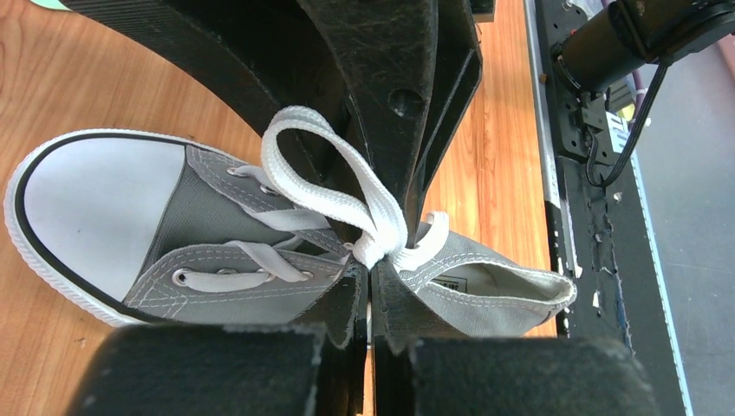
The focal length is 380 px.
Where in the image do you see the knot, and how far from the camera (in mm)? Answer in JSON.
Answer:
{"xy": [379, 250], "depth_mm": 124}

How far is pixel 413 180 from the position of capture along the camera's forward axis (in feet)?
0.38

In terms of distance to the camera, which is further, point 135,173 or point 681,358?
point 681,358

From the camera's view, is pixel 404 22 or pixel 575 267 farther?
pixel 575 267

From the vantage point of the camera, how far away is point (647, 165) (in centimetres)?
38.7

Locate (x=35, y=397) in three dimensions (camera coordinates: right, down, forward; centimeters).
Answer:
(-14.0, 7.7, 15.4)

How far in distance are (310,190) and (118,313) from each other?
0.11 m

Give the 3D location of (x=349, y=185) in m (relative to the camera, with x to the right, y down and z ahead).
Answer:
(-0.008, -0.008, 0.118)

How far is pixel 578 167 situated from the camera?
344 millimetres

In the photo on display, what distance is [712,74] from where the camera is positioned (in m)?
0.52

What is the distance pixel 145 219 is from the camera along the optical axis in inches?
5.82

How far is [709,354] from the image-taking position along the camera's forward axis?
1.095 feet

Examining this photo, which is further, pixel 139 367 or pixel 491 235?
pixel 491 235

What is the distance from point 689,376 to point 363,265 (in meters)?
0.35

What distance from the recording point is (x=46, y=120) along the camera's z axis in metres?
0.18

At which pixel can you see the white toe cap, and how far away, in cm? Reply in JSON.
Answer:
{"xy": [87, 208], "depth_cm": 14.2}

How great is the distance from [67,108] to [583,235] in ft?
1.20

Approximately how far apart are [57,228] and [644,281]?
0.41 m

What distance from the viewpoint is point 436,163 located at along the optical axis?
0.465 ft

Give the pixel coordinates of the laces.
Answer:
(354,159)
